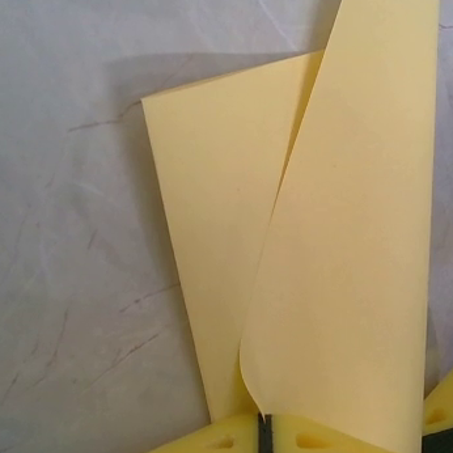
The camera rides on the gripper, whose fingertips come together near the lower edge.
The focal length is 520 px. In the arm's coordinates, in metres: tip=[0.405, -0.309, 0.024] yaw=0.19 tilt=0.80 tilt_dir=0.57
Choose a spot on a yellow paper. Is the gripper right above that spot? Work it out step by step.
Yellow paper: at (334, 335)
Spot straight below the gripper: (253, 434)
Error right in the image ≈ 0.016 m
Error up in the image ≈ 0.017 m
Image right, in the arm's axes = (cos(yaw), sin(yaw)) = (cos(0.19), sin(0.19)) = (0.982, 0.189)
Image up, in the arm's axes = (-sin(yaw), cos(yaw)) = (-0.189, 0.982)
Move = error right × image right + error up × image up = 0.016 × (0.982, 0.189) + 0.017 × (-0.189, 0.982) = (0.012, 0.020) m
Goal = tip + move = (0.405, -0.309) + (0.012, 0.020) = (0.417, -0.289) m
Length of the move = √(0.012² + 0.020²) = 0.023 m
Lined up (within 0.02 m)? 0.023 ≥ 0.02, so no
